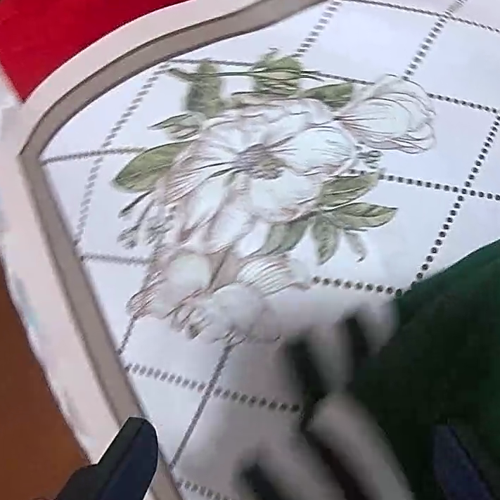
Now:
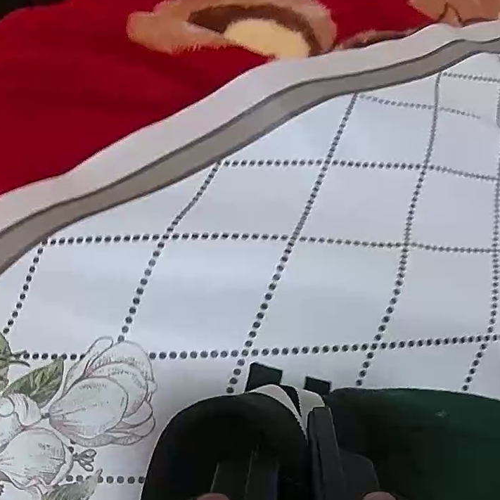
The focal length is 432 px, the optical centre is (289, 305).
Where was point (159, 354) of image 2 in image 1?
[437, 96]
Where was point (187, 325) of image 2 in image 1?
[460, 80]
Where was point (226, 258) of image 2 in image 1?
[487, 45]
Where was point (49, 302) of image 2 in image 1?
[341, 41]
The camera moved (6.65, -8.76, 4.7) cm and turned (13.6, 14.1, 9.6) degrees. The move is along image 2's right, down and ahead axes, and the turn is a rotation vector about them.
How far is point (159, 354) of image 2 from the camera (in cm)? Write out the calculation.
In image 1: (437, 96)
Lens distortion: too large to triangulate
Depth by eye ≈ 18.1 cm
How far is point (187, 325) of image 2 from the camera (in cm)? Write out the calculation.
In image 1: (460, 80)
Lens distortion: too large to triangulate
Depth by eye ≈ 18.7 cm
